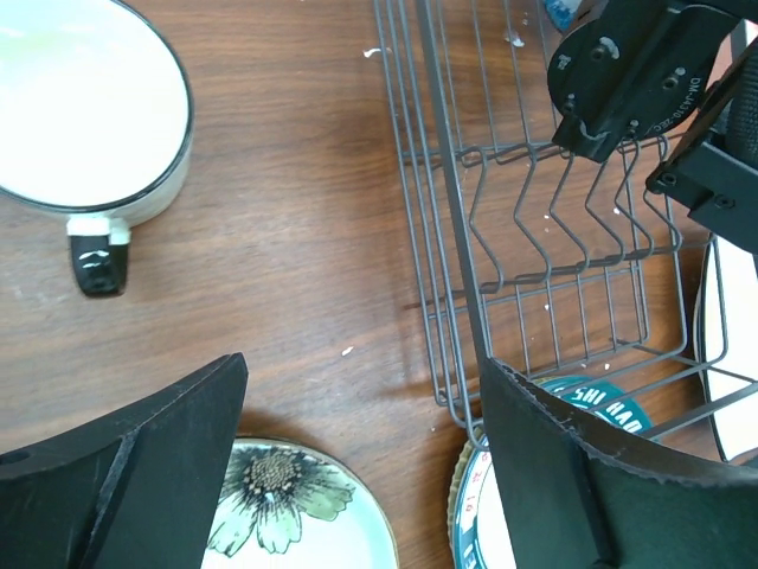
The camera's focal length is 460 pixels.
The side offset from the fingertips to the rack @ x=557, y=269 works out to 0.15 metres right.
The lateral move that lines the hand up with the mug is 0.11 metres left.
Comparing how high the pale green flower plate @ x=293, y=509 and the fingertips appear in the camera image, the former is lower.
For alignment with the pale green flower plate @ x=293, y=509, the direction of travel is left.
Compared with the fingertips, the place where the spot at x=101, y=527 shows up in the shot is lower.
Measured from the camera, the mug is 0.18 metres away.
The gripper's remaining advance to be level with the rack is 0.18 metres.
